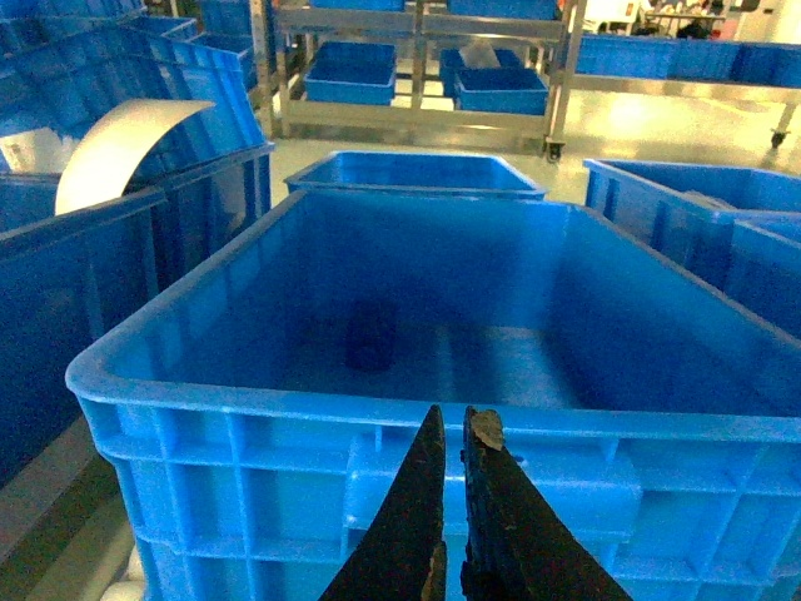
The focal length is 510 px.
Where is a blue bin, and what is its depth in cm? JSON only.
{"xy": [473, 175], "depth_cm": 97.7}
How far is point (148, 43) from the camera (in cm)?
60.1
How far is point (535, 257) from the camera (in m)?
0.580
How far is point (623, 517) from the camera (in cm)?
17.7
